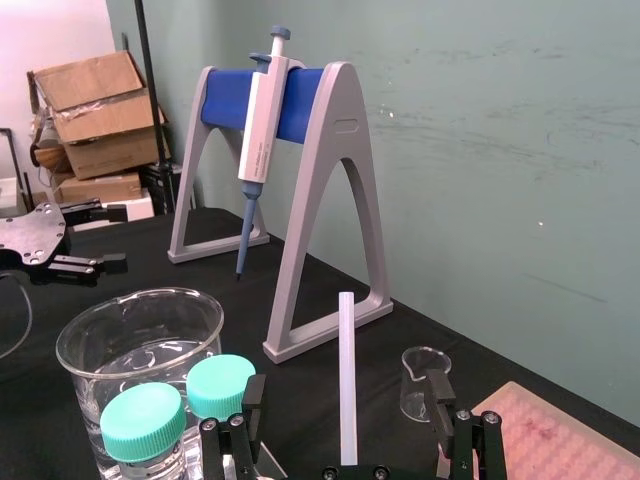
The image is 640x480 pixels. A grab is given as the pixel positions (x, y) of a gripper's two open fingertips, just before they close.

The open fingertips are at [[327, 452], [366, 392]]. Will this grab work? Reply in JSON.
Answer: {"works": false, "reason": "finger_hits_object"}

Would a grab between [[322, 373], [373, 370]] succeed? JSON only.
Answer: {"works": true}

